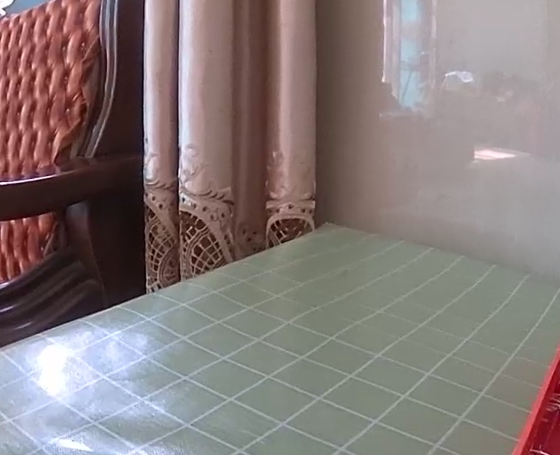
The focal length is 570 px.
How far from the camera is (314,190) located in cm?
67.4

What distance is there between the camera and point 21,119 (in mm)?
831

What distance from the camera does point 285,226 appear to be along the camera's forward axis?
0.665 metres

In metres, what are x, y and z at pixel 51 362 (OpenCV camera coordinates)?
(-0.138, 0.077, 0.319)

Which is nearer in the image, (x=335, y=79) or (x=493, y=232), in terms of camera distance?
(x=493, y=232)

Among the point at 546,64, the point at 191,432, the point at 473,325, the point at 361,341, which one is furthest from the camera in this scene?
the point at 546,64

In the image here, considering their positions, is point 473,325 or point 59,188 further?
point 59,188

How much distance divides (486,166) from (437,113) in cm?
7.7

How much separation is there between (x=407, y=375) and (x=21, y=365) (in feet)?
0.763

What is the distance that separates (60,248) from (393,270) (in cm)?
45.8

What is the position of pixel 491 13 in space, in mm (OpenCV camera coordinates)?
(216, -231, 540)

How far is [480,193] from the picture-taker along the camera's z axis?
58.2cm

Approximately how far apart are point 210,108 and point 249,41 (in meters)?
0.094

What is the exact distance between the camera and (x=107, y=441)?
0.818 ft

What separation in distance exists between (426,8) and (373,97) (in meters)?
0.123

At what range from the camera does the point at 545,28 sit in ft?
1.664

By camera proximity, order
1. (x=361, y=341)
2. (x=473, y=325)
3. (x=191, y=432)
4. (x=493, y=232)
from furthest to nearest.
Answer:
(x=493, y=232), (x=473, y=325), (x=361, y=341), (x=191, y=432)

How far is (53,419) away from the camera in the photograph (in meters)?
0.263

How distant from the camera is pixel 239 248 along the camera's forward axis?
661mm

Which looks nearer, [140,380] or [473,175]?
[140,380]

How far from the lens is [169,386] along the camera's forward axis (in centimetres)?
30.1

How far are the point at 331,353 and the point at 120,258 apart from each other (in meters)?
0.465

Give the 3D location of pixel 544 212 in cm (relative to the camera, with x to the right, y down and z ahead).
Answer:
(26.7, -2.5, 54.0)
